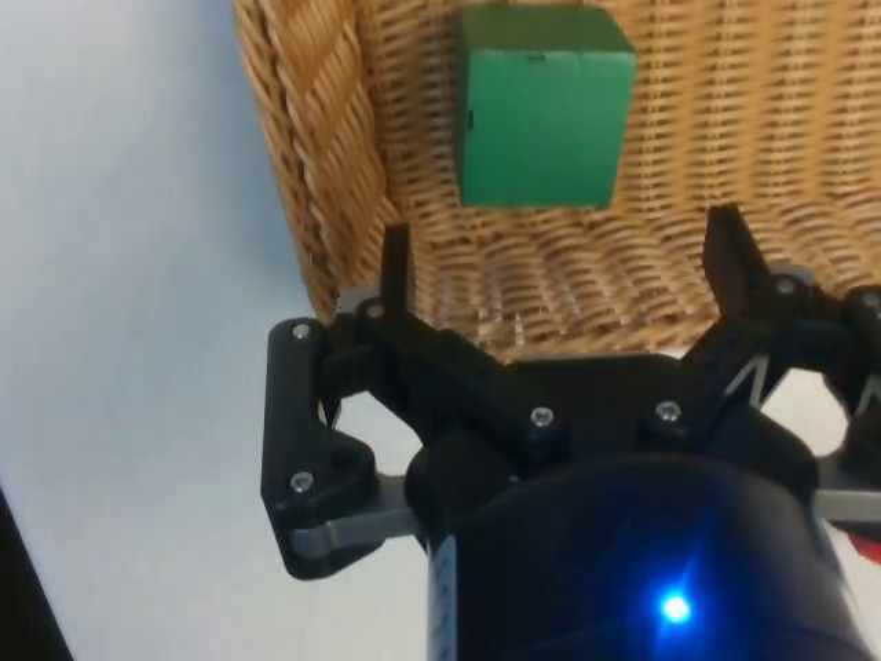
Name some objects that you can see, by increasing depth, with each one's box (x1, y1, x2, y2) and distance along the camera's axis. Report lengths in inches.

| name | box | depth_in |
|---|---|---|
| green cube | [454, 3, 636, 208] | 9.7 |
| brown wicker basket | [234, 0, 881, 358] | 12.3 |

